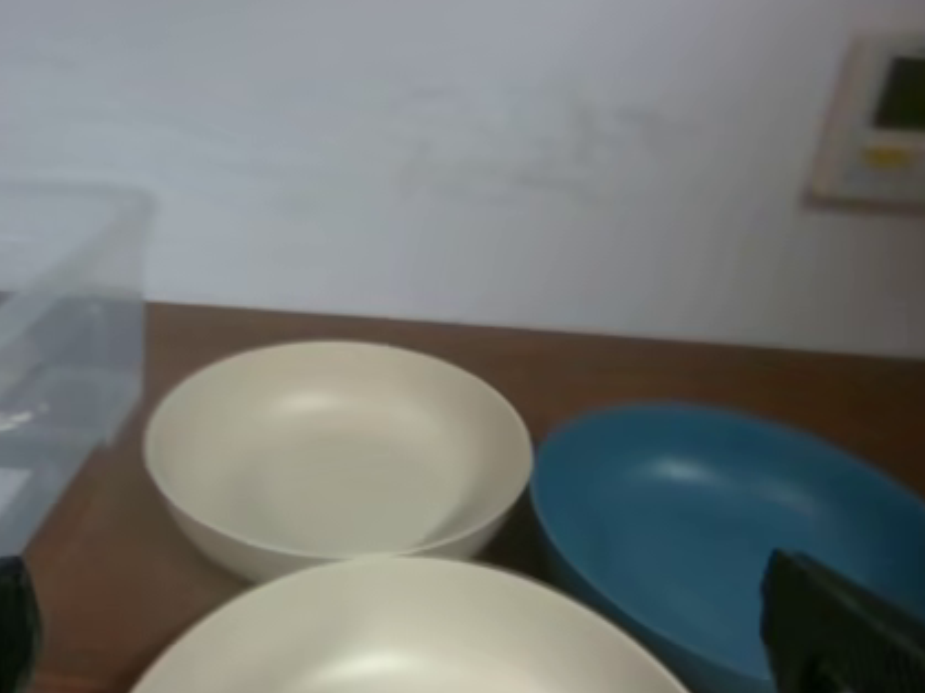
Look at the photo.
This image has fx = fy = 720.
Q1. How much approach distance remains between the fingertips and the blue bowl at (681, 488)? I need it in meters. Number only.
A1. 0.269

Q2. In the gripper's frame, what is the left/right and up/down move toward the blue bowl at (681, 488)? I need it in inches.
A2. 6.8 right, then 7.2 down

